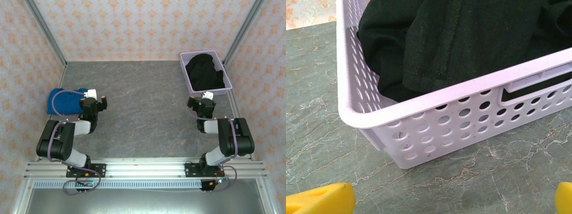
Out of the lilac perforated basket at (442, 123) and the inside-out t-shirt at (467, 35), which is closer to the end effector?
The lilac perforated basket.

